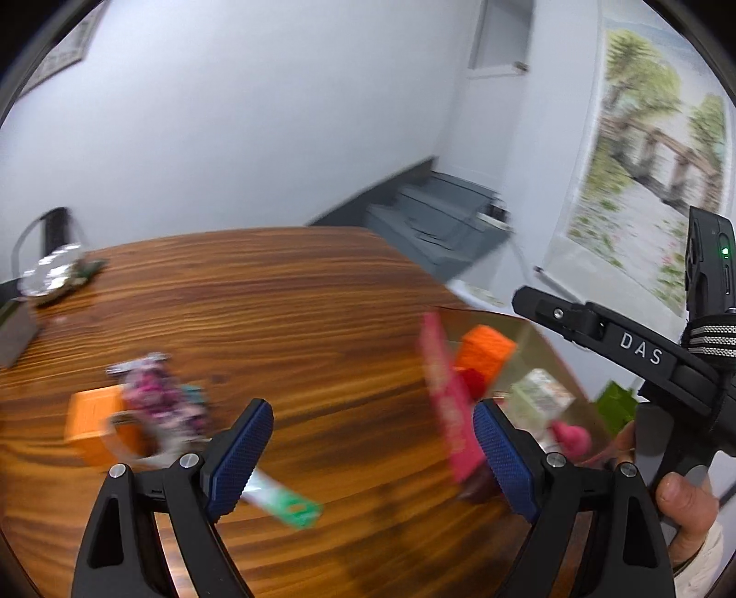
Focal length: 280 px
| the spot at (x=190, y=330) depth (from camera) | 0.316 meters |
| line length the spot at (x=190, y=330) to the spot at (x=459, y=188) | 1.818 meters |
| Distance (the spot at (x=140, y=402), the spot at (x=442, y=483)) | 0.263 meters |
